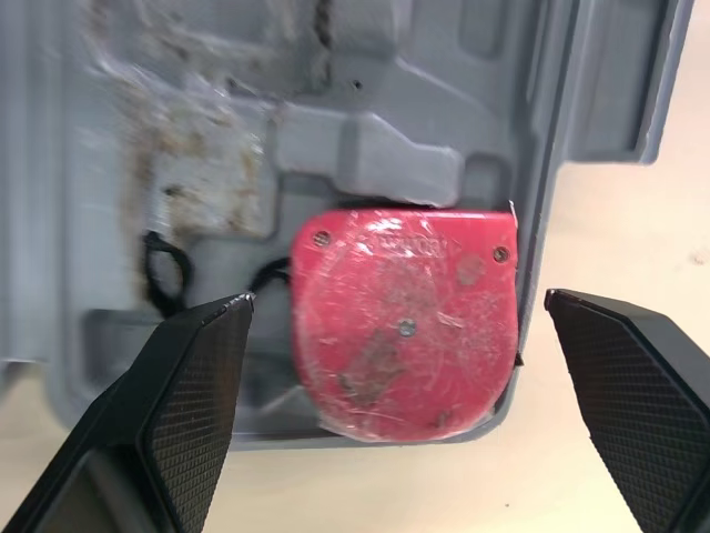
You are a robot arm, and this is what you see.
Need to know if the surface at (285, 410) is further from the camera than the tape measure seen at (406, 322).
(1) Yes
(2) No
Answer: 1
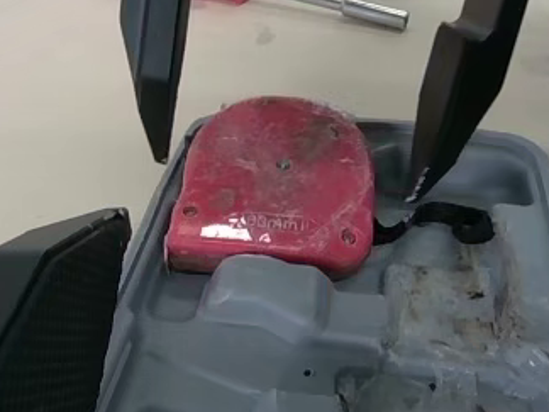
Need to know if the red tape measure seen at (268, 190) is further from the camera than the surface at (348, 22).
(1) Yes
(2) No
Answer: 2
